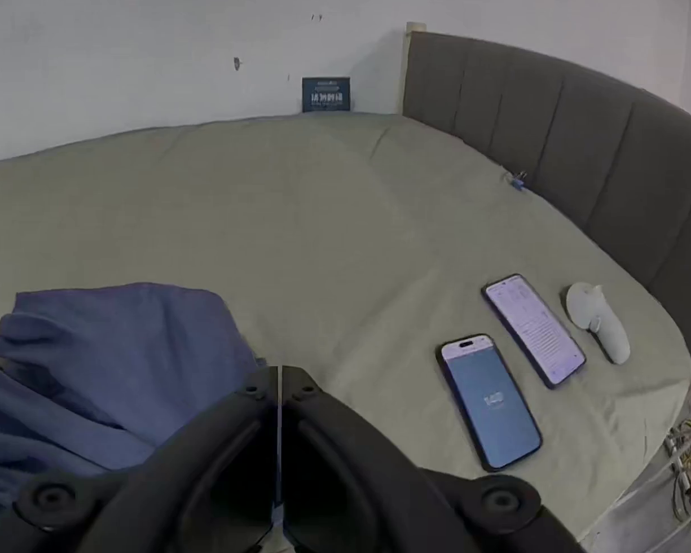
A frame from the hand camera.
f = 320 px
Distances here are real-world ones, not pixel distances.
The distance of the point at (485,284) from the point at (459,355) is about 5.1 in.
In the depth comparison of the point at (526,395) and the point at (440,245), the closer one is the point at (526,395).
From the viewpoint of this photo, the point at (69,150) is 26.1 in away.
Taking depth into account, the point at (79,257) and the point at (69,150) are 25.0 in apart.
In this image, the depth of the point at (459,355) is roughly 13.3 in.
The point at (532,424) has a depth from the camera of 11.1 in.
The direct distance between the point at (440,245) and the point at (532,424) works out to 10.9 in.
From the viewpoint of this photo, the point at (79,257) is 14.1 in away.
